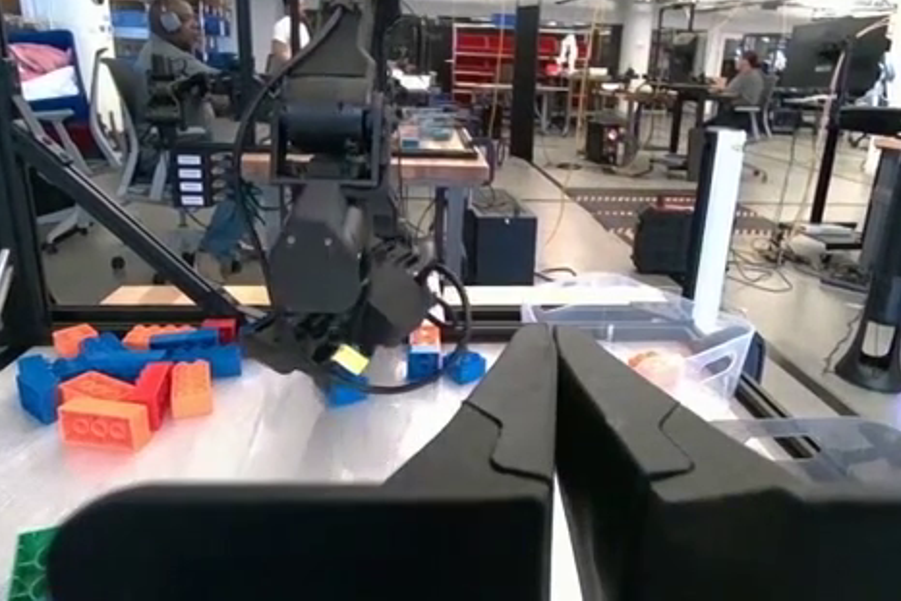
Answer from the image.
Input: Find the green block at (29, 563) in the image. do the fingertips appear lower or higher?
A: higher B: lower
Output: A: higher
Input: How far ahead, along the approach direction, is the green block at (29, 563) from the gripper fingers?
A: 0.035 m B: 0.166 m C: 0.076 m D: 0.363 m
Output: B: 0.166 m
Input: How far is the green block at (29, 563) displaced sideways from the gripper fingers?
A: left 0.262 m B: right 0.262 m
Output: A: left 0.262 m
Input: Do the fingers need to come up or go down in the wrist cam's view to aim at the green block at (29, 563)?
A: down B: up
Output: A: down
